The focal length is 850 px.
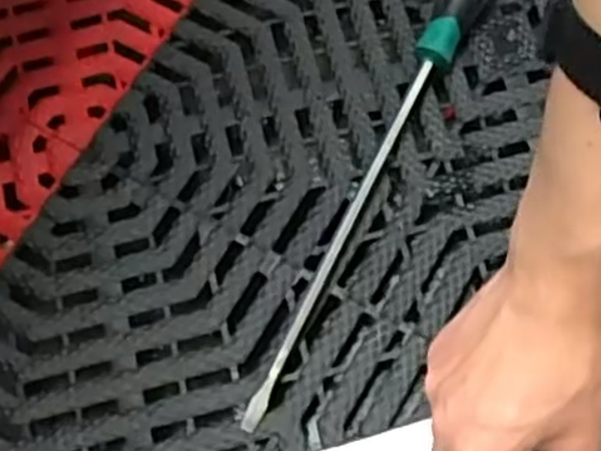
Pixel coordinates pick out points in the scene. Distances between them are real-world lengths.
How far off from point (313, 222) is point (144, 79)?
149mm

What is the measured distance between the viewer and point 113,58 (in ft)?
1.884

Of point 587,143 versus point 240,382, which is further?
point 240,382

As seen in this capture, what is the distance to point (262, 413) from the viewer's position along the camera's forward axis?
0.485 meters

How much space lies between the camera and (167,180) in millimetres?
542

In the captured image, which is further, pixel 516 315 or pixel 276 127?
pixel 276 127

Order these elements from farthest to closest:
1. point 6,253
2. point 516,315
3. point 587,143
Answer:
point 6,253 > point 516,315 > point 587,143

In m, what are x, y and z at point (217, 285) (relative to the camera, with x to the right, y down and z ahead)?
(-0.050, 0.036, 0.517)

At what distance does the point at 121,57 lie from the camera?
57.3cm

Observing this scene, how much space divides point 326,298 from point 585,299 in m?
0.205

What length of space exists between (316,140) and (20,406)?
0.785 feet

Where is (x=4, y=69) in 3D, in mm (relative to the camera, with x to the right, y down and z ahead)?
(-194, -102, 577)

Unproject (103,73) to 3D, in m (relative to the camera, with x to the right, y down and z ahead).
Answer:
(-0.128, -0.099, 0.569)

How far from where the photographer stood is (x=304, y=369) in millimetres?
498

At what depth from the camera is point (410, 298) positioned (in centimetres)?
50.7

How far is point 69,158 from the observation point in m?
0.549

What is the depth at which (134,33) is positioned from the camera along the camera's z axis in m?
0.581

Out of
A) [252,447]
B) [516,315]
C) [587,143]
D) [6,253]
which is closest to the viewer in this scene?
[587,143]

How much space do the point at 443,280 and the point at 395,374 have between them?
6.5 cm

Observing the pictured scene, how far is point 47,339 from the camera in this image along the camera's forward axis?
0.513 meters

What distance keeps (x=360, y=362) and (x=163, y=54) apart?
9.52 inches

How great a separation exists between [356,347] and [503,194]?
0.436 feet
